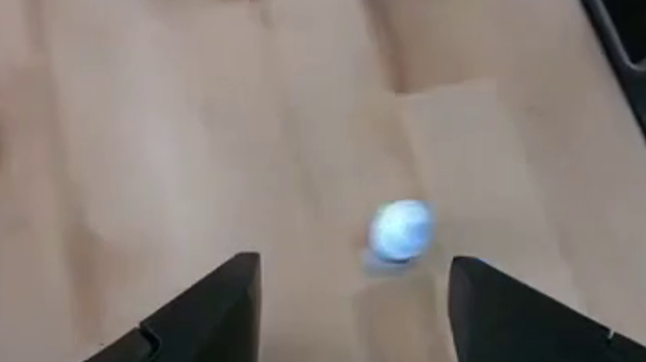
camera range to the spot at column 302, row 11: 0.245 meters
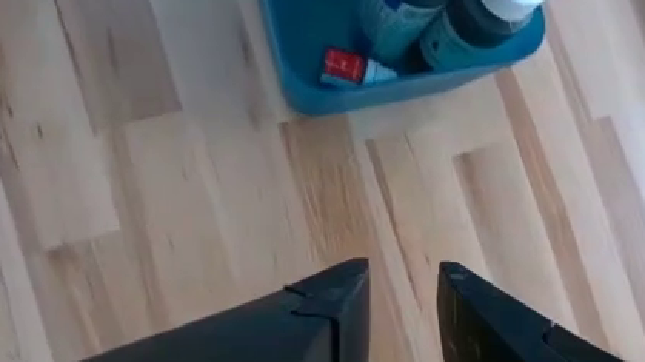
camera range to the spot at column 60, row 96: 0.255 meters
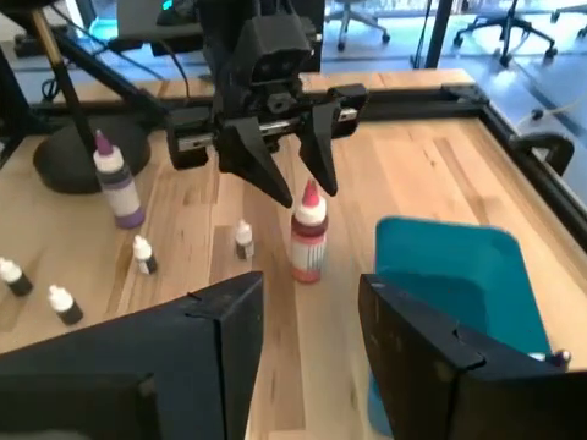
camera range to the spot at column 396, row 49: 2.959 meters
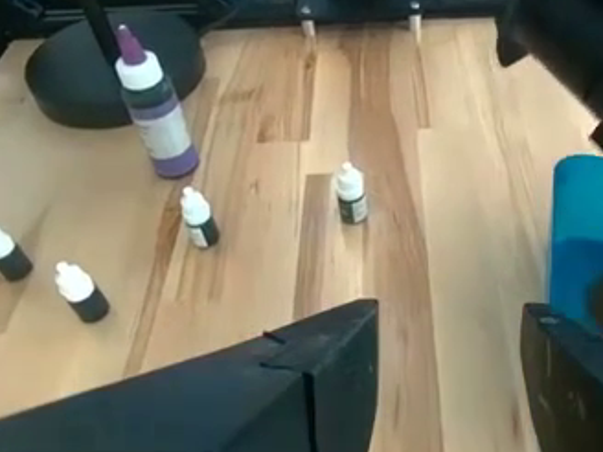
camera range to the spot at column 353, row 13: 0.584 meters
